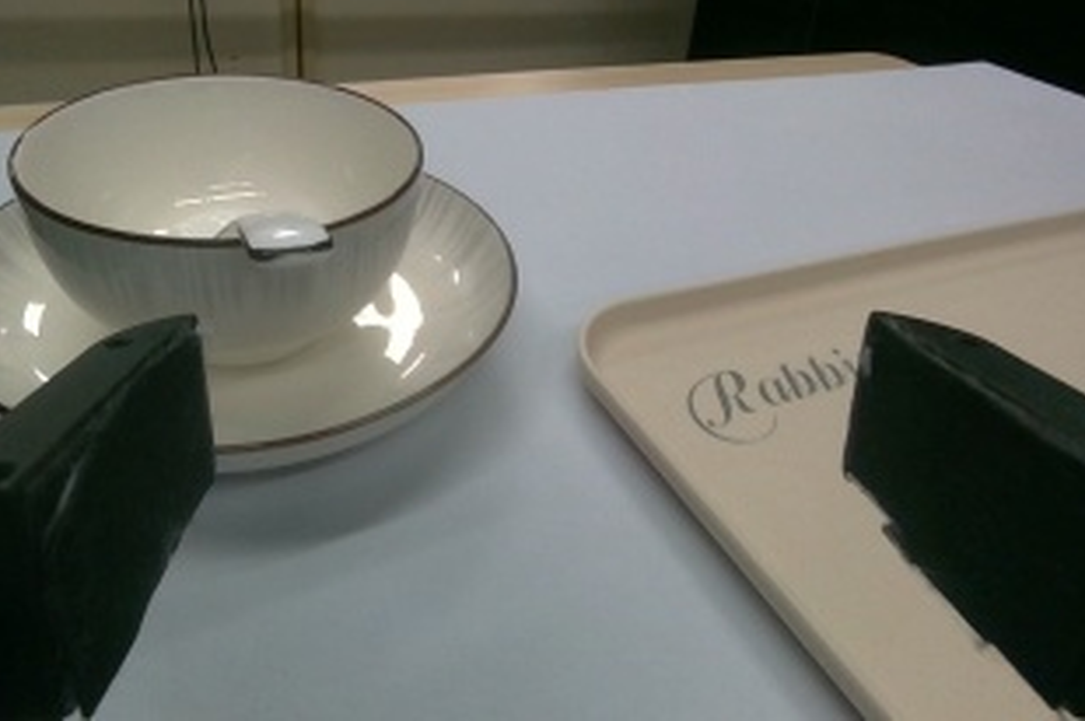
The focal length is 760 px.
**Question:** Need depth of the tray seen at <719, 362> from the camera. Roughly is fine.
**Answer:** Approximately 27 centimeters

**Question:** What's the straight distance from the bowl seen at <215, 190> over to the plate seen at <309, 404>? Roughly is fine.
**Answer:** Approximately 9 centimeters

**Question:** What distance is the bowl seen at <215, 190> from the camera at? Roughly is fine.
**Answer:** Approximately 26 centimeters

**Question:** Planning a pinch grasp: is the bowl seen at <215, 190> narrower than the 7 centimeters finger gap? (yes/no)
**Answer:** No

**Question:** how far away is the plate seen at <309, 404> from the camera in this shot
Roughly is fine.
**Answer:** Approximately 23 centimeters

